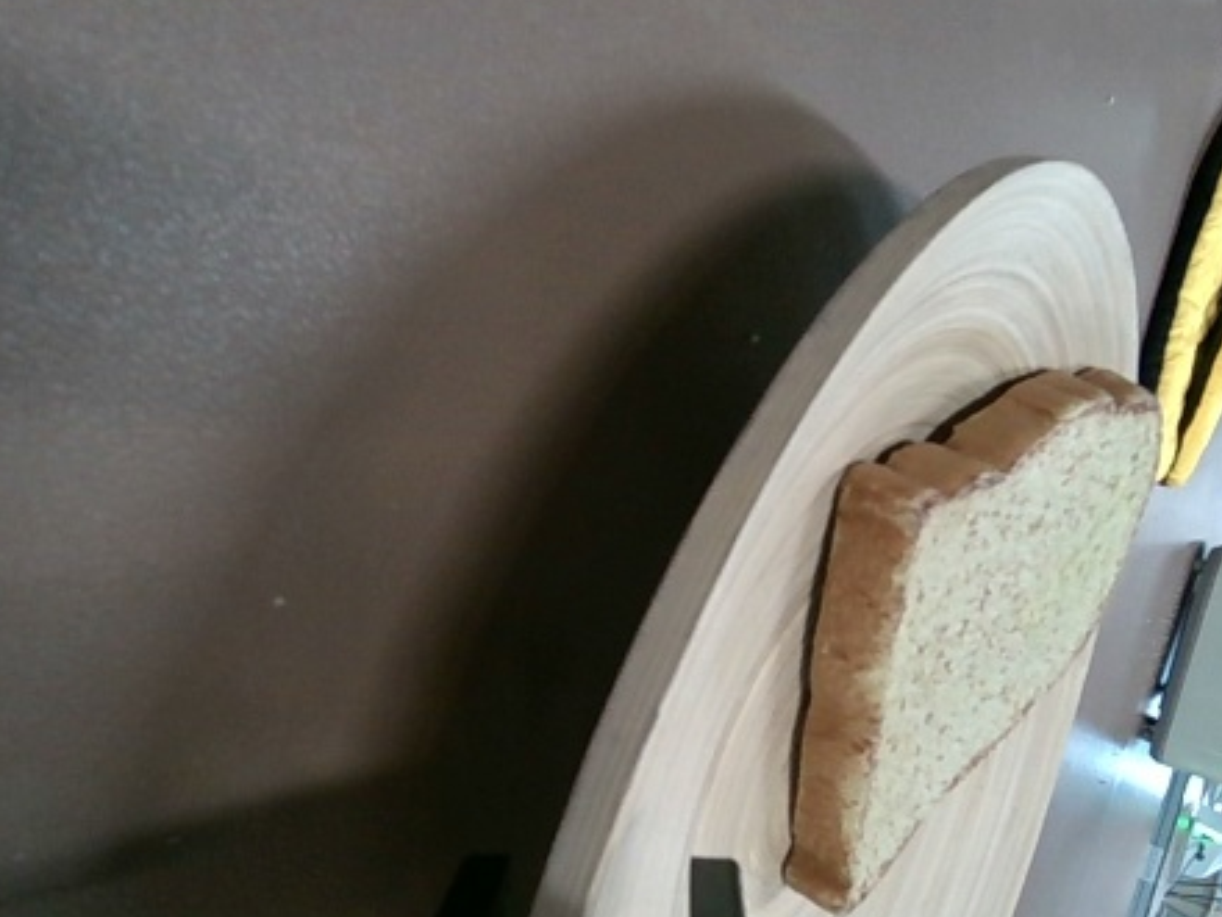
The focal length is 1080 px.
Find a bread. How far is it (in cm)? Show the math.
Location: (976, 554)
Endpoints: (827, 907), (1041, 373)
Size in pixels = √((1041 - 827)² + (907 - 373)²) = 575 px
Actual size ≈ 14.0 cm
Depth = focal length · actual size / size in pixels = 1080 · 14.0 / 575 = 26.3 cm
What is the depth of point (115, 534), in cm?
11.3
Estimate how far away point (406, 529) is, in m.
0.15
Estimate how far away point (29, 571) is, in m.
0.11
